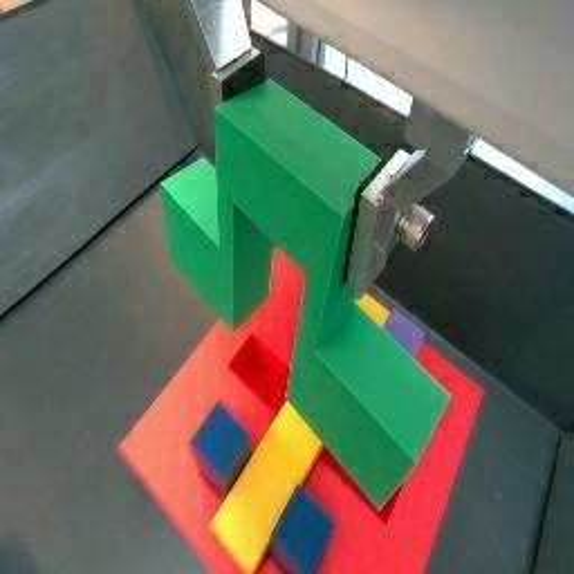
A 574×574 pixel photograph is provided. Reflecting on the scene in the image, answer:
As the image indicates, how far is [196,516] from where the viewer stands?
0.868 feet

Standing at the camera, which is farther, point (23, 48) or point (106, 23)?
point (106, 23)

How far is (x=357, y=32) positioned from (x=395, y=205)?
0.044 metres

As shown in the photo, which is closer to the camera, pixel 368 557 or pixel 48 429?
pixel 368 557

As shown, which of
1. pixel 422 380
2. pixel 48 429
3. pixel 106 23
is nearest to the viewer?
pixel 422 380

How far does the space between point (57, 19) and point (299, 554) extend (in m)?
0.525

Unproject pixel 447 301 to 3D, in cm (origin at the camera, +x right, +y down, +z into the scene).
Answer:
(18.5, 1.2, 38.7)

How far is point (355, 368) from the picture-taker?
152 mm

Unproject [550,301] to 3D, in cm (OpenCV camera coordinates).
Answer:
(25.1, 1.0, 32.2)

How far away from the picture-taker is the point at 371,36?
0.073m

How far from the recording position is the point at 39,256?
1.348 ft

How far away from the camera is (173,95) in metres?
0.516

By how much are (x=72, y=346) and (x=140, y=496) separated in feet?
0.499

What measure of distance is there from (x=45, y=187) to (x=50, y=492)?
10.34 inches

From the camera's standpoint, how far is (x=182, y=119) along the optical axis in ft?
1.718

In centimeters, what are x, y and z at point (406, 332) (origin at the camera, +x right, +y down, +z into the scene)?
(10.2, 2.8, 28.1)

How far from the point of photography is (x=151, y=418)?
296 millimetres

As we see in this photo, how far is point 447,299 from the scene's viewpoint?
38.6 centimetres

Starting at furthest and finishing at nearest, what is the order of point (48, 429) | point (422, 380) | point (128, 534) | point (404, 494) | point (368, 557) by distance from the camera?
point (48, 429), point (128, 534), point (404, 494), point (368, 557), point (422, 380)

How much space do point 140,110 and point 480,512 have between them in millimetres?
540

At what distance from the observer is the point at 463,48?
2.45 inches

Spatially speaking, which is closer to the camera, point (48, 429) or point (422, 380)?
point (422, 380)

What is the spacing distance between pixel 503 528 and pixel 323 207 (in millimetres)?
336
